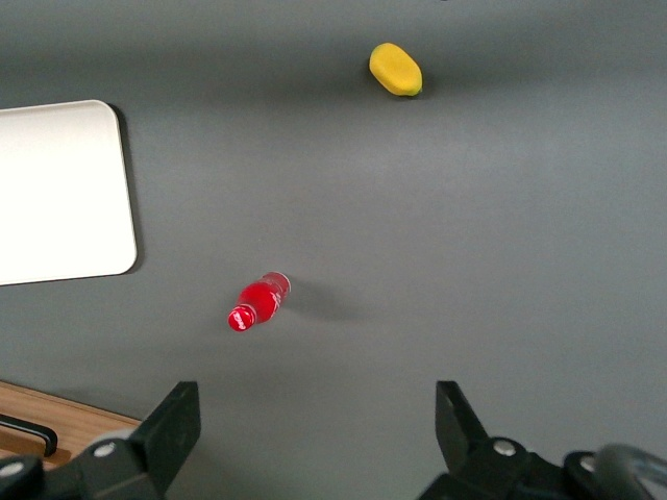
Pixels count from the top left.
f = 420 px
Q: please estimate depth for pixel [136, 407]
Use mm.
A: 670 mm.
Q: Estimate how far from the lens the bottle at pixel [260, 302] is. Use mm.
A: 490 mm.
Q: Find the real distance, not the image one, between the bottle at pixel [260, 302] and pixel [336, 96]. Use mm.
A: 312 mm.
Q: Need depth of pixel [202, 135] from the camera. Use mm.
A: 609 mm.
